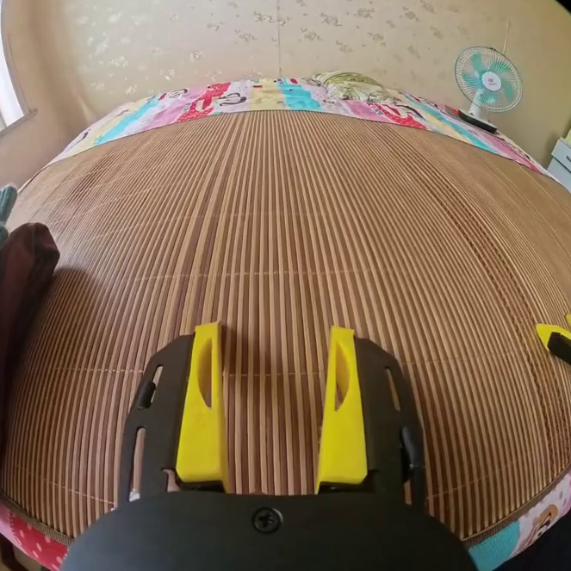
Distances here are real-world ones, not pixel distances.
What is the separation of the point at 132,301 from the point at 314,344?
0.567 feet

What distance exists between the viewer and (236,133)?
1.573ft

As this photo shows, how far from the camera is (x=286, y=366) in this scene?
0.539 feet

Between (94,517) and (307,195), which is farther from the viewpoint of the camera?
(307,195)

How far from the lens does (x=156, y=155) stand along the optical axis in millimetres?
446

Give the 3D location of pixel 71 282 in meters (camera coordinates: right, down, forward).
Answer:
(-0.256, -0.016, 0.227)

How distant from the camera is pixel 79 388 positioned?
0.148m

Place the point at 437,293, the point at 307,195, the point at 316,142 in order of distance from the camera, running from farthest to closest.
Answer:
the point at 316,142 > the point at 307,195 > the point at 437,293

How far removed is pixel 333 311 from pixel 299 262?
2.45 inches

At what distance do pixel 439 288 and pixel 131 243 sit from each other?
0.342 meters

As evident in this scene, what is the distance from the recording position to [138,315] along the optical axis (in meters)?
0.194

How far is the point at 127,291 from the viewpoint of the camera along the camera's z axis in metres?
0.212

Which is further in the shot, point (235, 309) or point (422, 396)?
point (235, 309)

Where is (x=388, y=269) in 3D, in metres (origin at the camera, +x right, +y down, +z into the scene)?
(0.099, -0.017, 0.224)

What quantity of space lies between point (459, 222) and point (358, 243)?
0.183m

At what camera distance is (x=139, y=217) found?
0.959ft

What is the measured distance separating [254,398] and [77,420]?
0.500ft

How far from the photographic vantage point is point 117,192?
354 millimetres

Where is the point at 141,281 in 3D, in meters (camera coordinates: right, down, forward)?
(-0.143, -0.009, 0.219)

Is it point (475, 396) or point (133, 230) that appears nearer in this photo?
point (475, 396)

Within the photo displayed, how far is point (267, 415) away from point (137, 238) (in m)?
0.253

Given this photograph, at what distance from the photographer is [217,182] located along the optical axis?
0.332 meters

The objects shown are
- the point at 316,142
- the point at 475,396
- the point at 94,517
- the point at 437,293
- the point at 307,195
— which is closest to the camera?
the point at 94,517
